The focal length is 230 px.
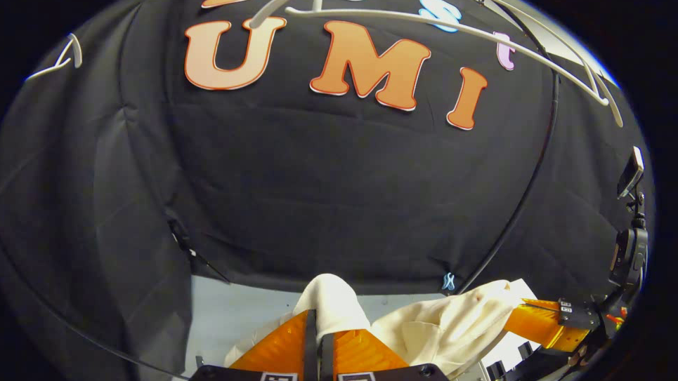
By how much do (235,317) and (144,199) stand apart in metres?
0.725

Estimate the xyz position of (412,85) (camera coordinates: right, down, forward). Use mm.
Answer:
(231, -368, 596)

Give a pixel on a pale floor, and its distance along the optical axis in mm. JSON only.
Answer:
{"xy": [235, 308], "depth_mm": 848}

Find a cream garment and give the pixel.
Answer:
(438, 325)

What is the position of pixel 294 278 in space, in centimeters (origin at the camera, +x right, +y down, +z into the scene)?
(-20.3, 45.7, 94.5)

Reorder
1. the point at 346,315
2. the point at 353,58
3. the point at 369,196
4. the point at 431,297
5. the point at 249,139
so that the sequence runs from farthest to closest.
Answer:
the point at 431,297
the point at 369,196
the point at 249,139
the point at 353,58
the point at 346,315

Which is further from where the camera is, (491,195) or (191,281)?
(191,281)

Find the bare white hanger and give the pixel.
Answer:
(433, 17)

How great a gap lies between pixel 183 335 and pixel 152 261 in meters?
0.454

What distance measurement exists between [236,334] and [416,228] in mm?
961

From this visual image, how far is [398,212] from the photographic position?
83.1 cm

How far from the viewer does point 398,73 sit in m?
0.574

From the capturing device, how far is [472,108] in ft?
1.991

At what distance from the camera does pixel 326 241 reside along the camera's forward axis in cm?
86.2

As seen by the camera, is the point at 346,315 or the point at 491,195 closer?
the point at 346,315

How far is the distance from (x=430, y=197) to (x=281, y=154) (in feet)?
1.820

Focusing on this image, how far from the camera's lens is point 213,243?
0.836 meters

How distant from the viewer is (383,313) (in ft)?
3.384

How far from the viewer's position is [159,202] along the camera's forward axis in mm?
692

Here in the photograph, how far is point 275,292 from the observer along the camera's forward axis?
3.227ft
